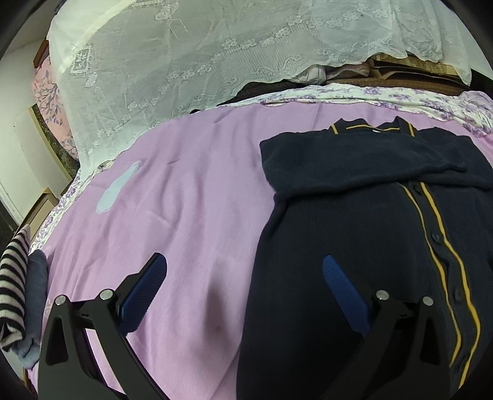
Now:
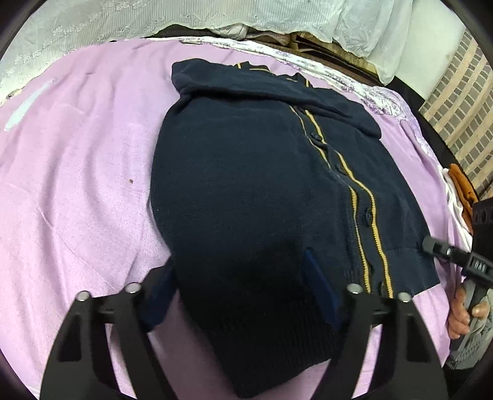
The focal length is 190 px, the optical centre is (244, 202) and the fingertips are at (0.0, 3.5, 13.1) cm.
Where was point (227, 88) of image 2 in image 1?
[328, 185]
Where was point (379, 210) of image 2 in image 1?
out of view
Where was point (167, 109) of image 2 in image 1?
[261, 229]
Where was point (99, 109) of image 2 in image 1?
[186, 222]
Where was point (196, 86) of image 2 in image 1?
[291, 190]
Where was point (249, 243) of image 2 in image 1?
out of view
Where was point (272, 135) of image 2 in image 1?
[386, 259]
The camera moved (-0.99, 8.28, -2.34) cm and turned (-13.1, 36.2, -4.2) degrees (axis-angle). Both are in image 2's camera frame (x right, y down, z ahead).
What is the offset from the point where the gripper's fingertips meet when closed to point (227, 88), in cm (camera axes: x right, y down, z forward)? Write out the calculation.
Same point in image 1: (328, 185)
Lens distortion: too large to triangulate
Depth by eye ≈ 20.6 cm
Right of the camera ≈ -2.1 cm
Down from the camera ≈ -14.2 cm
Offset = (right, down, depth) − fingertips = (-2.1, -14.2, 20.6) − (0.0, 3.5, 13.1) = (-2.1, -17.7, 7.5) cm
Between the fingers? no
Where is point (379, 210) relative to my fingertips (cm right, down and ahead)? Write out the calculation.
Same point in image 1: out of view, so can't triangulate
Depth by eye ≈ 14.4 cm
Right of the camera ≈ 12.6 cm
Down from the camera ≈ 0.8 cm
Offset = (right, down, depth) − fingertips = (12.6, 0.8, 14.4) − (0.0, 3.5, 13.1) = (12.6, -2.7, 1.3) cm
Between the fingers? no
